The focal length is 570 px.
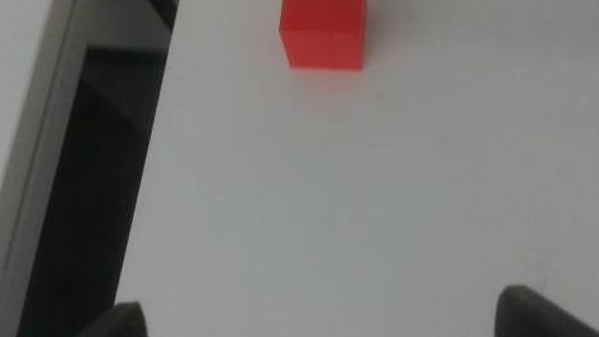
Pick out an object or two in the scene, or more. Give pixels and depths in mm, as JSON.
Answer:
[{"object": "red cube", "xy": [324, 14], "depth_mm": 344}]

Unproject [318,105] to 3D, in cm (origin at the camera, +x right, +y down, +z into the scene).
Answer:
(1.3, -4.1, 38.1)

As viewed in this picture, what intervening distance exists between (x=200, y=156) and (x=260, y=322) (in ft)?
0.381

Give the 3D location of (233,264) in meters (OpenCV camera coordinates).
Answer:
(-0.041, 0.060, 0.360)

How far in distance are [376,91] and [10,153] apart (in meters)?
0.255

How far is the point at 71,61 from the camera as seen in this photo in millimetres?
458

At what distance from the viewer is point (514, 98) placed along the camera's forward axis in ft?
1.185

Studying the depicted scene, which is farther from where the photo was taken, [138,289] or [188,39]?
[188,39]

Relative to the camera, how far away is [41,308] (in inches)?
16.35

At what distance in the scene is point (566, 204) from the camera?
13.28 inches

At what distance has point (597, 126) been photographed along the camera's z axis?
1.140 ft

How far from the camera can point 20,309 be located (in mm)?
409

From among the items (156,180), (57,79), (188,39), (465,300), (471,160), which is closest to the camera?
(465,300)

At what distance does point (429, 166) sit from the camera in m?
0.357

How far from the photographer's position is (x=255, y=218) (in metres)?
0.366

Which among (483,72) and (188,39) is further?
(188,39)

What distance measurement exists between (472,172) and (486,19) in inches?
4.14

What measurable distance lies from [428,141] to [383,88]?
47mm
